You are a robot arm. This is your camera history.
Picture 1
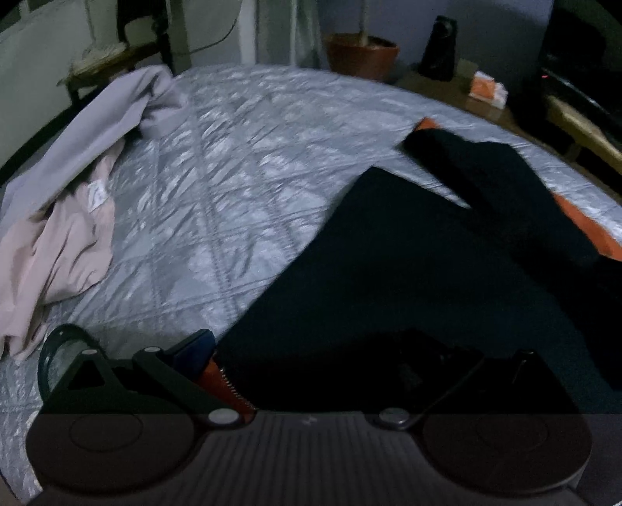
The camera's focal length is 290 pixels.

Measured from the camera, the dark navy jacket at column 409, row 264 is 18.5 centimeters away.
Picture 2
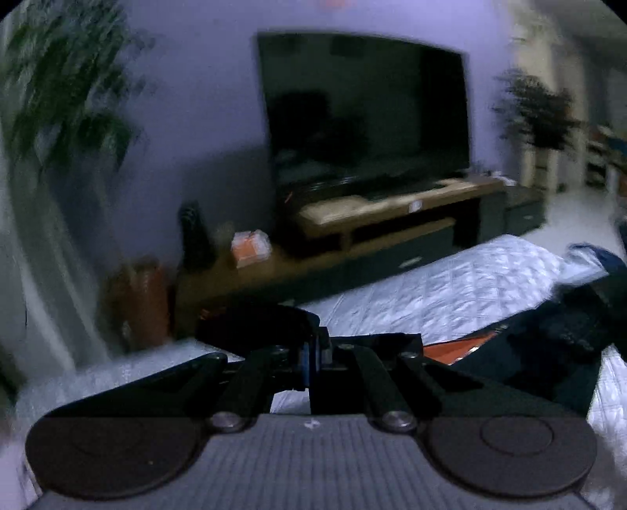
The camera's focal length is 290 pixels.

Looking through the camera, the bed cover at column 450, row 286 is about 48.7 centimeters away.
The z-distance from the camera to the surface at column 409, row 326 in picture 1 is 16.1 centimeters.
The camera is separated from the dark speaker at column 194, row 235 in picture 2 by 90.7 centimeters.
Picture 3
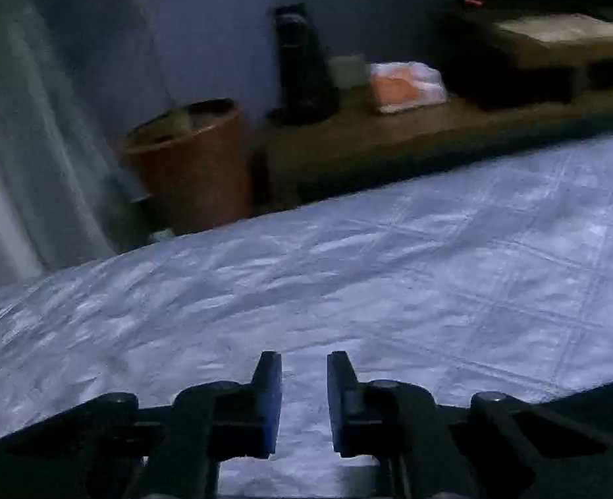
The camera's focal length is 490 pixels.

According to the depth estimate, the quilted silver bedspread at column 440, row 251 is 28.6 centimeters from the camera.
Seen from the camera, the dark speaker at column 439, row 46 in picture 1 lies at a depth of 57.6 centimeters.
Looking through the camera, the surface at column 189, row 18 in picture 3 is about 98.0 centimeters away.
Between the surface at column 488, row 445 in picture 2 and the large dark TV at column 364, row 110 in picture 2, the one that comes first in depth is the surface at column 488, row 445 in picture 2.
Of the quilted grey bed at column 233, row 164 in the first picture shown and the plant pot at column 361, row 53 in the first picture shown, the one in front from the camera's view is the quilted grey bed.
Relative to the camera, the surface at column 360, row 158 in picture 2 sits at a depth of 105.2 centimeters.
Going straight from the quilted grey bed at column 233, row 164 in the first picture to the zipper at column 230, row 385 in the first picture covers 20.2 centimeters.
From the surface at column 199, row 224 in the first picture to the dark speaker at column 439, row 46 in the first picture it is 85.2 centimeters.
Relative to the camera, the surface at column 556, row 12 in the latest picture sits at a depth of 84.4 centimeters.
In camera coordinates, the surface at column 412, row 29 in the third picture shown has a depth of 103.0 centimeters.
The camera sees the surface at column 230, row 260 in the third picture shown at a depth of 32.6 centimeters.
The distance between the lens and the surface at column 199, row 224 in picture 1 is 22.4 centimeters.
